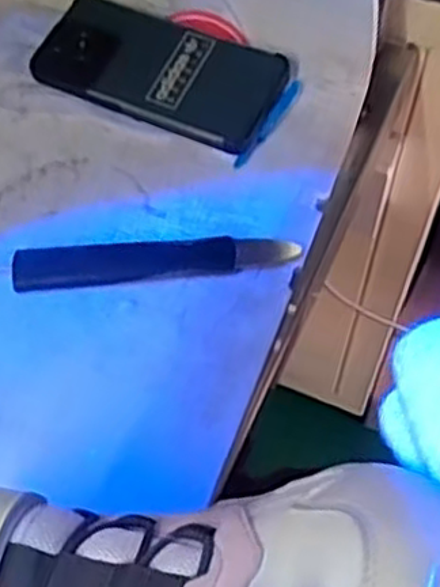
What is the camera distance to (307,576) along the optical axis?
0.22m

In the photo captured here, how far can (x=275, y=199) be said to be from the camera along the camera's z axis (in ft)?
1.78

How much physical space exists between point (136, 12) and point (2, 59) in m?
0.10

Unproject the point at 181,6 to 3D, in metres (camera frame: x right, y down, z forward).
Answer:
(-0.027, -0.202, 0.596)

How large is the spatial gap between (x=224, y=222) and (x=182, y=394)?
11.6cm

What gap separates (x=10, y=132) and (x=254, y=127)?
16.4 centimetres

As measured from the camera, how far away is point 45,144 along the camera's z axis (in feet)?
1.84

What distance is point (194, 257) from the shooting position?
0.51m

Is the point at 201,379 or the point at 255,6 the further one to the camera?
the point at 255,6

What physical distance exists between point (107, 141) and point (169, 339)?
0.496ft

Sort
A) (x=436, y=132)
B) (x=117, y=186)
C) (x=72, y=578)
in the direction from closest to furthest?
(x=72, y=578)
(x=117, y=186)
(x=436, y=132)

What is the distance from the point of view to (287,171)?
54.8 cm

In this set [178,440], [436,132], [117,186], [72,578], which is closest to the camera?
[72,578]

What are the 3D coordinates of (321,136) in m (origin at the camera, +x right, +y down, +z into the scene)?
(0.067, -0.104, 0.573)

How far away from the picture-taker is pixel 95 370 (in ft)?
1.60

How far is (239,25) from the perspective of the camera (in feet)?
1.90

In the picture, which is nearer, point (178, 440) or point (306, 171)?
point (178, 440)

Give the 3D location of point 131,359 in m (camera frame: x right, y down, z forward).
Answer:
(-0.051, 0.038, 0.491)

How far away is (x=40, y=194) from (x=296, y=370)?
0.68 m

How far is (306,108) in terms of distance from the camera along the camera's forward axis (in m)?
0.58

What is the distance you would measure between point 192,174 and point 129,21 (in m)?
0.13

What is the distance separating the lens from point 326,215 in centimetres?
54.8
